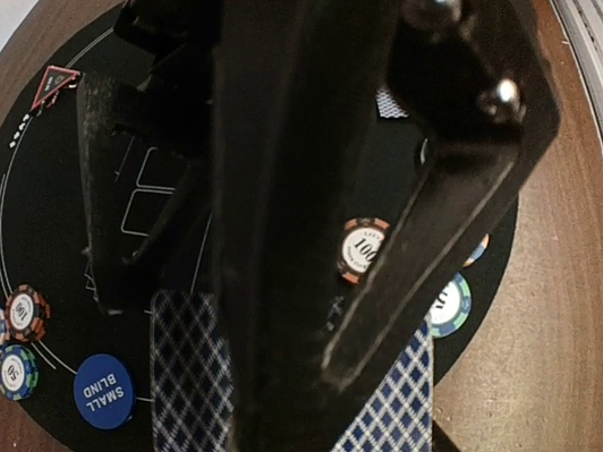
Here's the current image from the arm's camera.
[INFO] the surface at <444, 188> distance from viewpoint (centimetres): 5.9
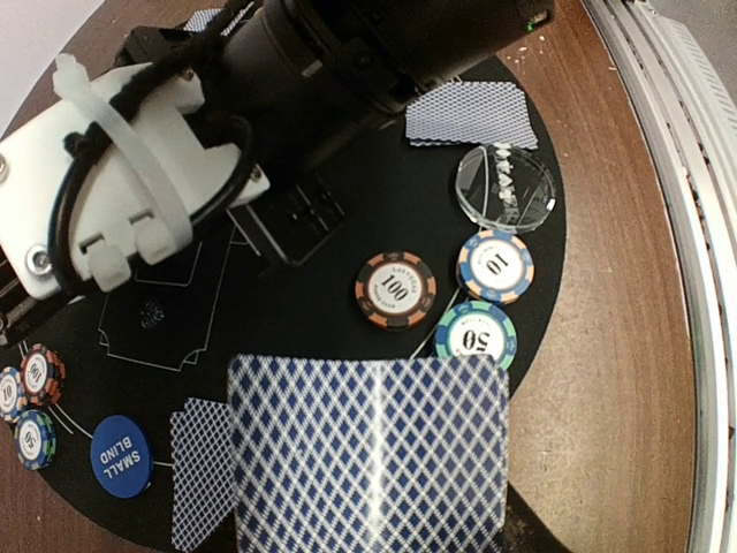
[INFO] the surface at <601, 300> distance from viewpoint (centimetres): 19.4
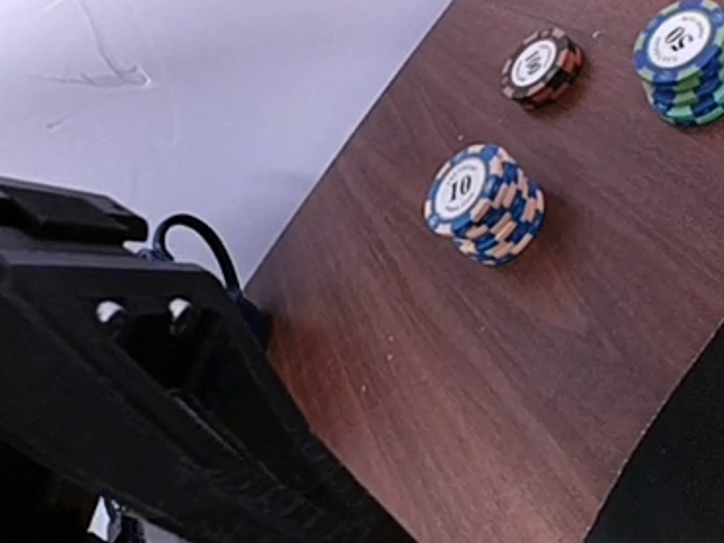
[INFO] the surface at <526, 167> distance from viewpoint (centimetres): 27.7
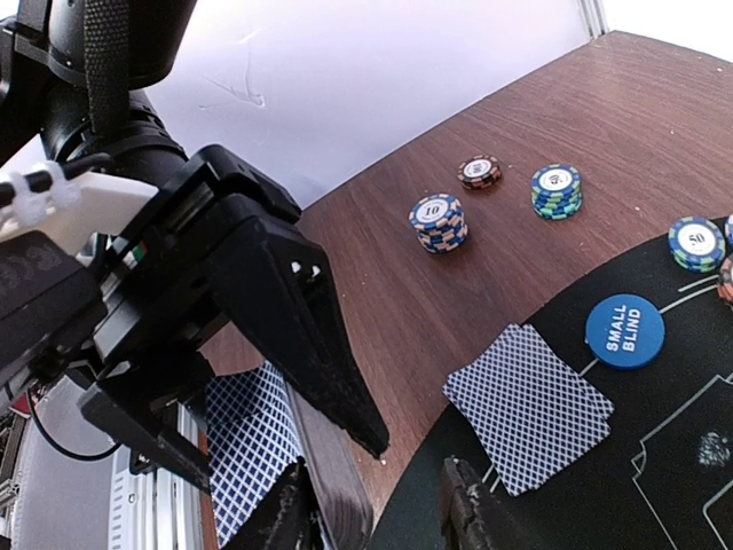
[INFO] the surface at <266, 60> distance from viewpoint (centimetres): 40.9
